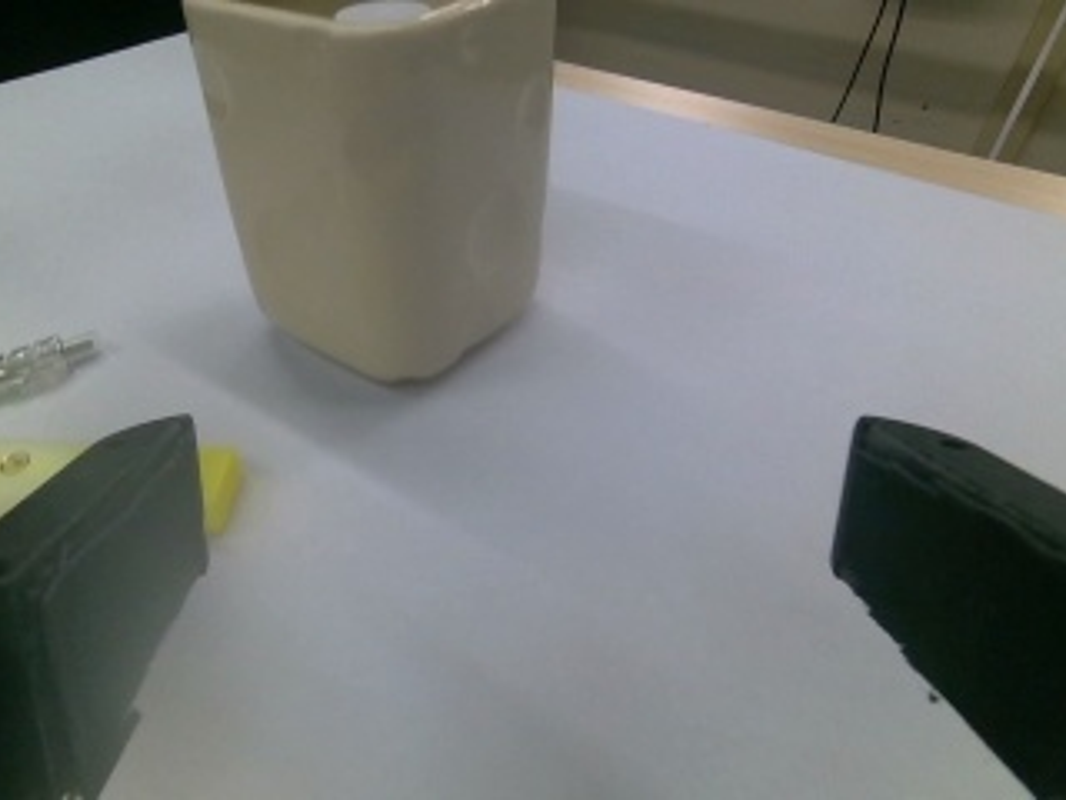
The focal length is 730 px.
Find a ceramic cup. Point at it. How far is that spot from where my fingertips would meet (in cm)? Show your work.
Where the fingertips would meet: pixel (509, 441), depth ≈ 11.2 cm
Ceramic cup: pixel (381, 98), depth ≈ 16.3 cm
Forward = object depth − fingertip depth = 16.3 − 11.2 = 5.1 cm
Right of the fingertips ≈ -2.5 cm
Down from the fingertips ≈ -7.4 cm
Total distance = √(forward² + right² + down²) = √(5.1² + (-2.5)² + (-7.4)²) = 9.3 cm
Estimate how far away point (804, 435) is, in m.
0.209
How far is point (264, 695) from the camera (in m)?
0.156
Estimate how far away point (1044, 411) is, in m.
0.213
